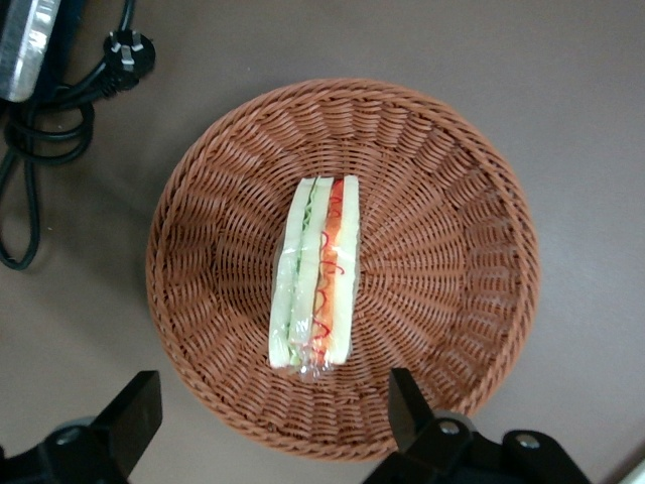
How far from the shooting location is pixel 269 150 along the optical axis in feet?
1.032

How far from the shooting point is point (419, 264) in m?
0.322

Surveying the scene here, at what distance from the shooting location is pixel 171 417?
370 mm

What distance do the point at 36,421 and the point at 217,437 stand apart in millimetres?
174

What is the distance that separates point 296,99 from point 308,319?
152mm

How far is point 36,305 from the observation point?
0.358 m

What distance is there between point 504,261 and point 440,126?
11.2 centimetres

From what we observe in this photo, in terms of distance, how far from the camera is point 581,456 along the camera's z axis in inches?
14.32

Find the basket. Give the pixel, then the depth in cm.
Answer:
[444, 252], 32.3 cm

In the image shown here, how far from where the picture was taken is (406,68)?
1.059ft

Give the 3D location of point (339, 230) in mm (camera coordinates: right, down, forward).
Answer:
(10, -11, 269)

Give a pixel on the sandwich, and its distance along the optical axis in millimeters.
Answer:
(315, 272), 251 millimeters

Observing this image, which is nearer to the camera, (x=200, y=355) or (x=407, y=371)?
(x=407, y=371)

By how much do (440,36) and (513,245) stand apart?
180 mm

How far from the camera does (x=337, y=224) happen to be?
0.272 m

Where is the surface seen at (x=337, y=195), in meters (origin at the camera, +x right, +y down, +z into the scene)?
(0.009, -0.038, 0.290)

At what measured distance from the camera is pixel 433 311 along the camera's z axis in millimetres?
330

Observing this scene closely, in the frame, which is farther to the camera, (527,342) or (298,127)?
(527,342)

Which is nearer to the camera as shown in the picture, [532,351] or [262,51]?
[262,51]
